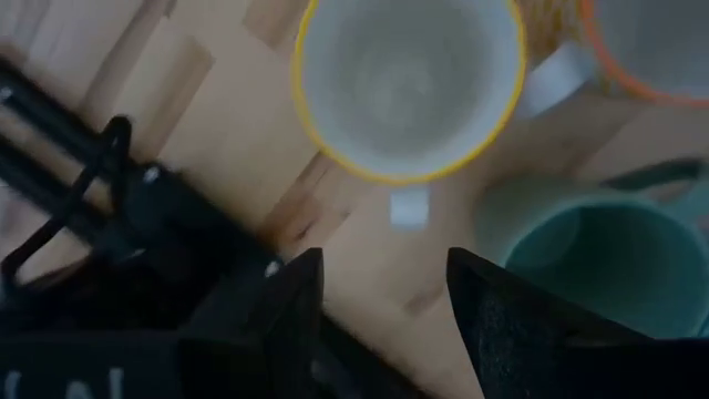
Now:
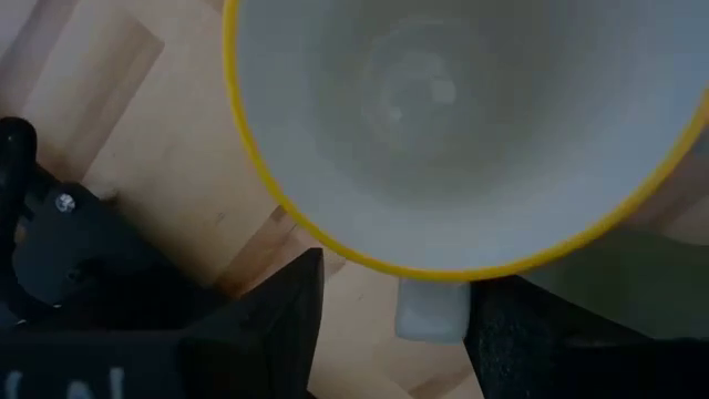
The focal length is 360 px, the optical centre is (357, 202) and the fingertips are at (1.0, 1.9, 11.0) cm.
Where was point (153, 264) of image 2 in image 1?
[213, 222]
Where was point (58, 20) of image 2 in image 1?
[138, 44]
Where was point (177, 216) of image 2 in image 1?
[229, 184]
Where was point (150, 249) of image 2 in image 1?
[211, 209]
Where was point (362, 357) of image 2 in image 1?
[369, 283]
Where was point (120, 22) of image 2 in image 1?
[181, 45]
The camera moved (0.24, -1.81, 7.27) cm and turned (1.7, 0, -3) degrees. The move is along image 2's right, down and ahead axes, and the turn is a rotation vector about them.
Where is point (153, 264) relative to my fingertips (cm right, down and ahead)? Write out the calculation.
Same point in image 1: (213, 222)
Lens distortion: small
Without the rotation = (213, 222) rotated by (-1.7, 0, 3) degrees = (212, 225)
Disparity in x = 212 - 153 = 59 px
Pixels from centre = 212 - 357 = -145 px
Depth = (focal length * move right - pixels from centre * move ahead) / disparity = (360 * 0.24 - (-145) * 7.27) / 59 = (86.4 - (-1054.15)) / 59 = 1140.55 / 59 = 19.3 cm
Right of the camera = (x - centre x) * depth / focal length = (153 - 357) * 19.3 / 360 = -10.9 cm
Down from the camera = (y - centre y) * depth / focal length = (264 - 202) * 19.3 / 360 = 3.3 cm
Offset = (right, down, depth) - fingertips = (-10.9, 3.3, 19.3) - (1.0, 1.9, 11.0) = (-11.9, 1.4, 8.3) cm
Between the fingers? no
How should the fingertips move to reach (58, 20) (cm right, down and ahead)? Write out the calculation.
Same point in image 1: (138, 44)
Lens distortion: small
Without the rotation = (138, 44) rotated by (-1.7, 0, 3) degrees = (149, 46)
Disparity in x = 149 - 58 = 91 px
Pixels from centre = 149 - 357 = -208 px
Depth = (focal length * move right - pixels from centre * move ahead) / disparity = (360 * 0.24 - (-208) * 7.27) / 91 = (86.4 - (-1512.16)) / 91 = 1598.56 / 91 = 17.6 cm
Right of the camera: about -14.8 cm
Down from the camera: about -9.0 cm
Offset = (right, down, depth) - fingertips = (-14.8, -9.0, 17.6) - (1.0, 1.9, 11.0) = (-15.8, -10.9, 6.6) cm
Between the fingers? no
